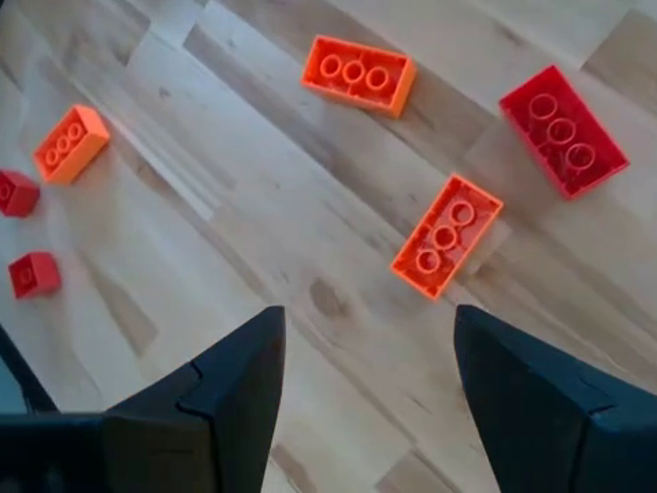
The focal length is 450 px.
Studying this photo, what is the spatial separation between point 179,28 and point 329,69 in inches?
5.92

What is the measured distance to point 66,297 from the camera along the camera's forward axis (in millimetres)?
391

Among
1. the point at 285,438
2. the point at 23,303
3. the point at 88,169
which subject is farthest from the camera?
the point at 23,303

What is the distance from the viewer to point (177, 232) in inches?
13.60

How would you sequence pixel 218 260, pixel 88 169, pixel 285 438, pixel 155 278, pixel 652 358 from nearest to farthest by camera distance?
pixel 652 358 → pixel 285 438 → pixel 218 260 → pixel 155 278 → pixel 88 169

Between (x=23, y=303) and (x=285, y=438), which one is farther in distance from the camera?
(x=23, y=303)

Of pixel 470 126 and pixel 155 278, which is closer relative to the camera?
pixel 470 126

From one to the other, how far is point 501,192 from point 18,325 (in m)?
0.43

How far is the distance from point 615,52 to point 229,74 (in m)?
0.25

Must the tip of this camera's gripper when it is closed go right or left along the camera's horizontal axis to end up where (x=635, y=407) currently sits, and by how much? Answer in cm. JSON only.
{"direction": "right", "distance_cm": 3.0}

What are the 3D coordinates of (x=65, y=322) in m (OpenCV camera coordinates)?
(-0.232, 0.067, 0.391)

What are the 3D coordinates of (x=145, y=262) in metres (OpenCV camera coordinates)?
(-0.146, 0.013, 0.357)

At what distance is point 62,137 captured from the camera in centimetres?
36.9

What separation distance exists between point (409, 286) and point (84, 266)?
0.931 feet

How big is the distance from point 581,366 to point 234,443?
0.189 ft

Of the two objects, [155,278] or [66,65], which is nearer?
[155,278]

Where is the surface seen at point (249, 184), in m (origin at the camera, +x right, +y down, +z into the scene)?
(-0.057, -0.045, 0.321)

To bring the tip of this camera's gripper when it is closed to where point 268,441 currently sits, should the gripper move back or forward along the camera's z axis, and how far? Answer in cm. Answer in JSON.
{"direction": "back", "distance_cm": 2.0}

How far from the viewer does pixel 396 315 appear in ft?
0.91

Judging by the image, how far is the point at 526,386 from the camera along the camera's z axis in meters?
0.07

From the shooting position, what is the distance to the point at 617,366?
23.0cm

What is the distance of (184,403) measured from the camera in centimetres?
6.0

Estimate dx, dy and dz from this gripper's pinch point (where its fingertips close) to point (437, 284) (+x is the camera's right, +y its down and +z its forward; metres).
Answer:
(0.049, 0.002, 0.139)

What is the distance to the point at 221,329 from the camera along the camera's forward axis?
32.7 centimetres

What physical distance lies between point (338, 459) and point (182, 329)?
150 millimetres

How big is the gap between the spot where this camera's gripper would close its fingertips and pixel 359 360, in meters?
0.18

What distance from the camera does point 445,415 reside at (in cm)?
26.4
